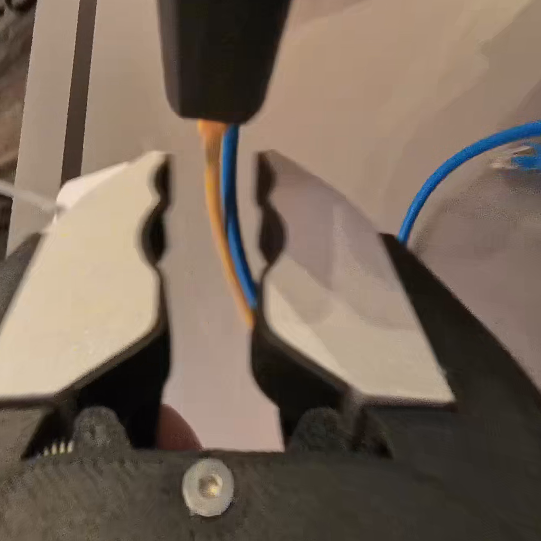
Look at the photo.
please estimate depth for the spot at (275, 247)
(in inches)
About 3.8in.
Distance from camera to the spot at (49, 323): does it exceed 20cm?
No.
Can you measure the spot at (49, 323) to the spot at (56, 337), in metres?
About 0.003m.
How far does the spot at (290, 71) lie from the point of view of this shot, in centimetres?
About 32.7cm.
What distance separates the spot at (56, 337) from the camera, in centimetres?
About 6.9cm.
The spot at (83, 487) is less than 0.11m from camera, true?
Yes.
